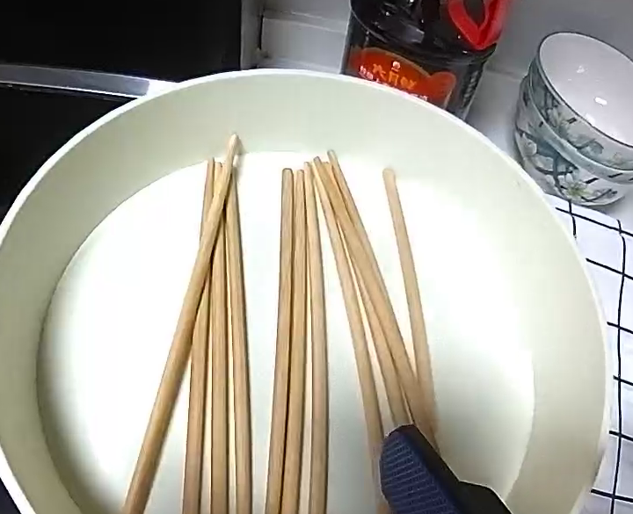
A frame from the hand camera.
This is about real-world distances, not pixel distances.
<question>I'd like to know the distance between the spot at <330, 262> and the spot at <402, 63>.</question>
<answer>0.132 metres</answer>
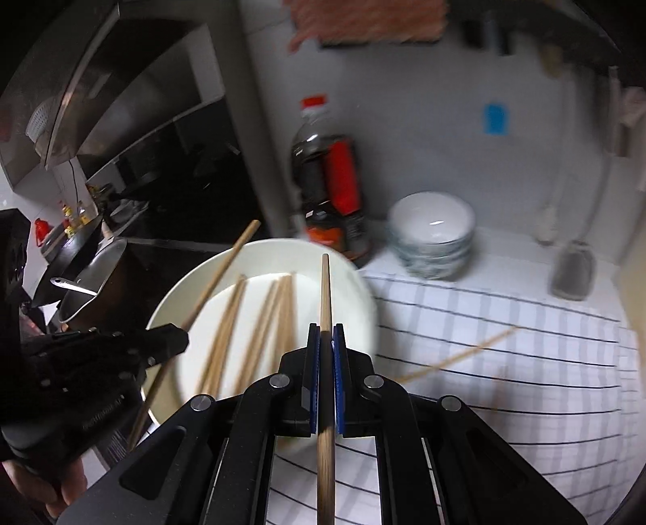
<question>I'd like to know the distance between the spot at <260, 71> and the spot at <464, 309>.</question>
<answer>0.474 metres</answer>
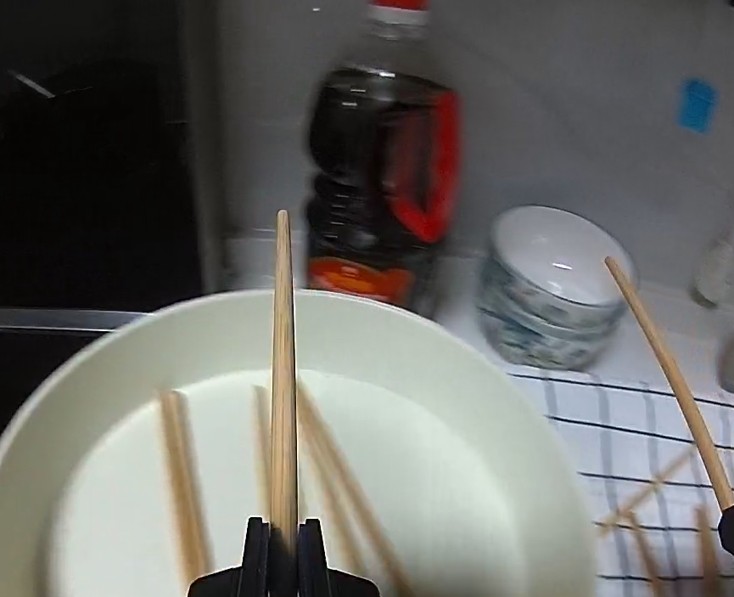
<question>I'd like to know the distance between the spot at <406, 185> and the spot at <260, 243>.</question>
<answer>0.171 metres</answer>
